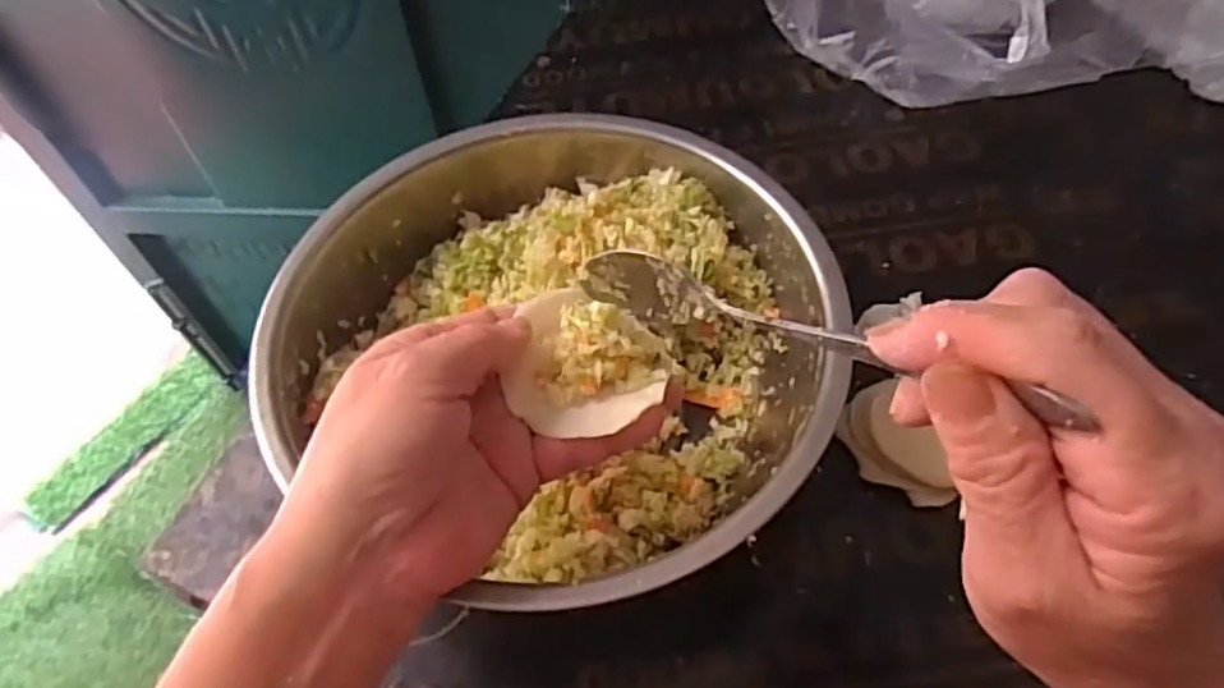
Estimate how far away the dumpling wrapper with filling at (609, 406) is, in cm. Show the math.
Edges: (501, 376), (668, 377)
Physical size ≈ 6.3 cm
Apparent size = √((668 − 501)² + (377 − 376)²) = 167 px
Focal length ≈ 790 px
Distance from the camera = focal length × physical size ÷ apparent size = 790 × 6.3 ÷ 167 = 29.8 cm
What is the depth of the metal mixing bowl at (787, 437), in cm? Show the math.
Edges: (250, 360), (851, 364)
Physical size ≈ 28.9 cm
Apparent size = √((851 − 250)² + (364 − 360)²) = 601 px
Distance from the camera = focal length × physical size ÷ apparent size = 790 × 28.9 ÷ 601 = 38.0 cm
